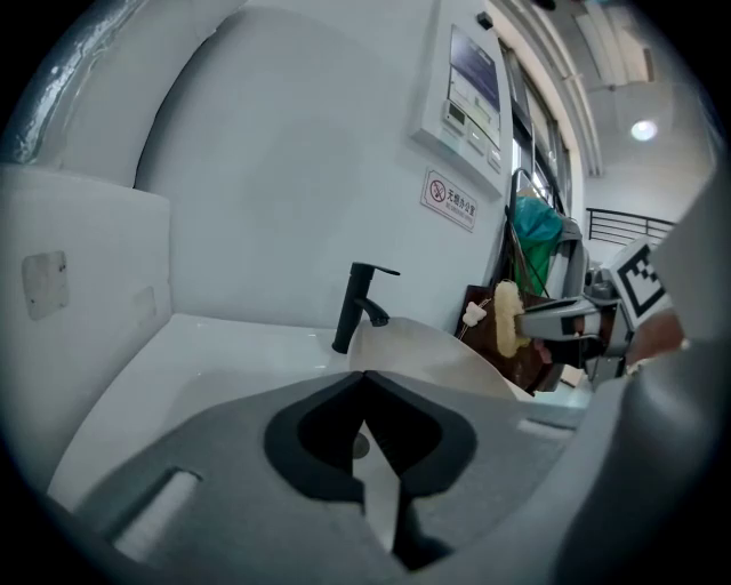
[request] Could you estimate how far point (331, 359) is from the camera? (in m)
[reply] About 0.310 metres.
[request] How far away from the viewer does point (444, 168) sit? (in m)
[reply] 0.432 metres.
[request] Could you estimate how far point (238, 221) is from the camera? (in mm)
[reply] Looks like 278 millimetres.
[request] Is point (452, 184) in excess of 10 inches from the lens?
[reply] Yes.
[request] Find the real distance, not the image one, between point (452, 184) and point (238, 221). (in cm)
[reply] I'd say 58.2 centimetres.
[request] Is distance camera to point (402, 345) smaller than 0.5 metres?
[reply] Yes.
